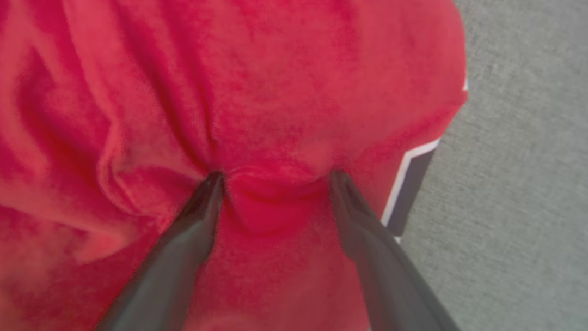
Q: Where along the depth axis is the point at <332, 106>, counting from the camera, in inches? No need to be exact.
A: About 4 in from the camera.
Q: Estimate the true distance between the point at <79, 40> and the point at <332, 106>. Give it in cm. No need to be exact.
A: 10 cm or so.
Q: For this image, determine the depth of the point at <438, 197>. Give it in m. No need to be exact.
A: 0.11 m, roughly.
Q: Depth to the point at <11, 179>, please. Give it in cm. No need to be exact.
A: Its depth is about 9 cm.
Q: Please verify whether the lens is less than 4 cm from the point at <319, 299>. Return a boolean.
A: false
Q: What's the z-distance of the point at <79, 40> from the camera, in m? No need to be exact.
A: It's about 0.09 m away.
